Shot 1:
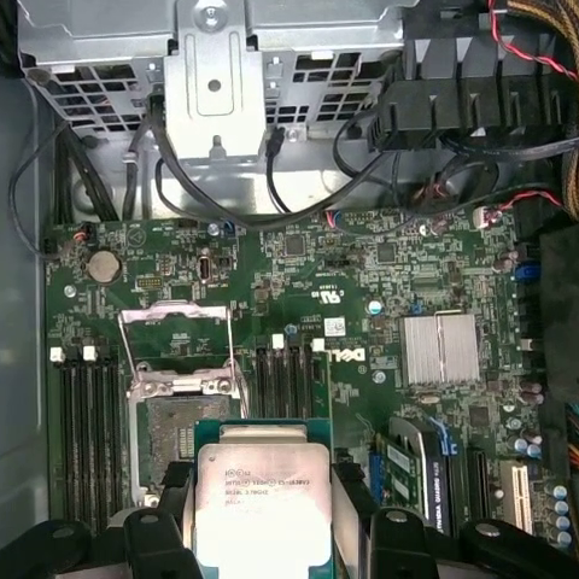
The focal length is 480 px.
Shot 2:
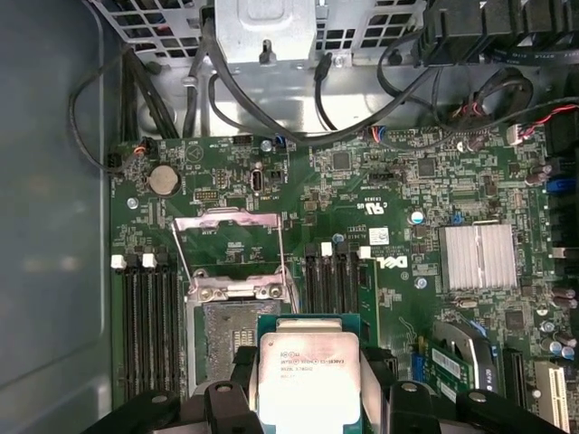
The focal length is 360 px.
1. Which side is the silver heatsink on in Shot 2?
right
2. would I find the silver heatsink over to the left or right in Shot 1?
right
